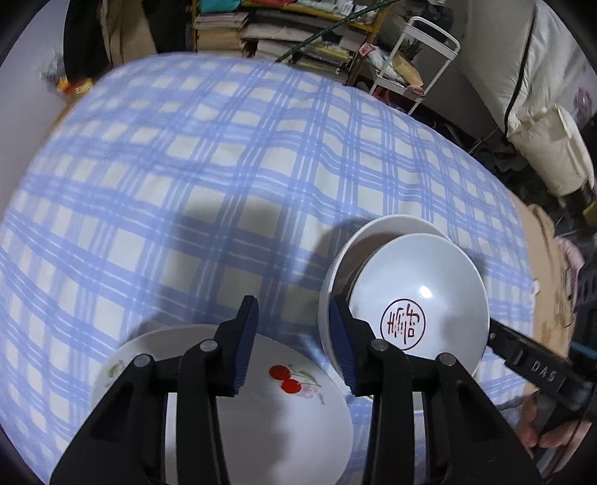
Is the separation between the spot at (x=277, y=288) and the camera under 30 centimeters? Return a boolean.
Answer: True
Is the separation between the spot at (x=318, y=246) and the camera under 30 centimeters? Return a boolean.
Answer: True
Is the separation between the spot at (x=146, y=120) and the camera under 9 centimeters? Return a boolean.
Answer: False
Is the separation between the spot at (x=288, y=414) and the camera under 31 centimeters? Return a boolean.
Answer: True
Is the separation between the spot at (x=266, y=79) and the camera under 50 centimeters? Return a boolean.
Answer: True
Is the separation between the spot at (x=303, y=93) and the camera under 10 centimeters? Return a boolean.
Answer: False
